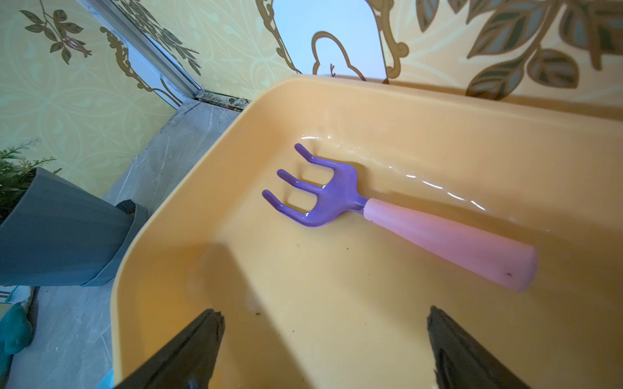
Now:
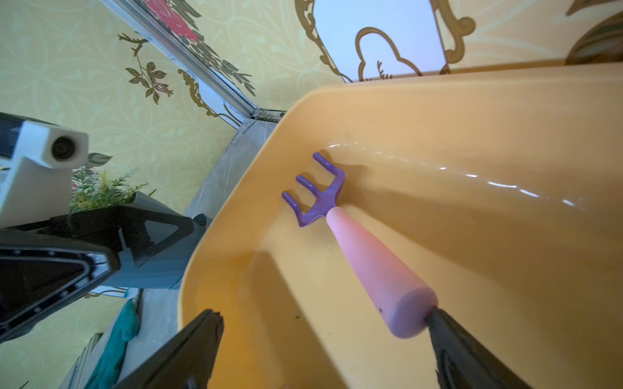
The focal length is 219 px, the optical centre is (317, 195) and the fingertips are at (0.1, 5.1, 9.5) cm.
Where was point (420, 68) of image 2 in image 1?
[366, 77]
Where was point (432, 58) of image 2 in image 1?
[375, 70]
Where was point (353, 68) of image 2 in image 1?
[308, 67]
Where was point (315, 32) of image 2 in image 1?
[273, 24]
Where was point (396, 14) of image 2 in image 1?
[348, 25]
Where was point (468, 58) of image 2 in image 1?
[402, 76]
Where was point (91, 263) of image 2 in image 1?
out of view
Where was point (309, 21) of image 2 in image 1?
[268, 11]
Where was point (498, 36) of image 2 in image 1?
[423, 63]
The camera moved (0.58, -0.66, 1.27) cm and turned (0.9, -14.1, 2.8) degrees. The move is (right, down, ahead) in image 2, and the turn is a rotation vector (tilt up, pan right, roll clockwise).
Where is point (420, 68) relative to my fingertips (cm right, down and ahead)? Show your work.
In image 1: (366, 77)
Lens distortion: small
Without the rotation = (366, 77) rotated by (-0.9, 14.1, -2.8) degrees = (420, 67)
Shift in y = 67 - 68 = -1 px, too small to triangulate
Depth ~ 19.2 cm
Right of the camera ~ 9.0 cm
Down from the camera ~ -10.5 cm
Offset = (right, down, depth) - fingertips = (9.0, -10.5, 19.2) - (0.1, 5.1, 9.5) = (8.9, -15.6, 9.7) cm
Between the fingers? no
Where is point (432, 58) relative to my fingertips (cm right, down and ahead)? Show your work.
In image 1: (375, 70)
Lens distortion: small
Without the rotation = (375, 70) rotated by (-0.9, 14.1, -2.8) degrees = (430, 58)
Shift in x = 430 - 432 = -2 px, too small to triangulate
Depth ~ 17.9 cm
Right of the camera ~ 9.3 cm
Down from the camera ~ -10.5 cm
Offset = (right, down, depth) - fingertips = (9.3, -10.5, 17.9) - (0.1, 5.1, 9.5) = (9.2, -15.6, 8.4) cm
Between the fingers? no
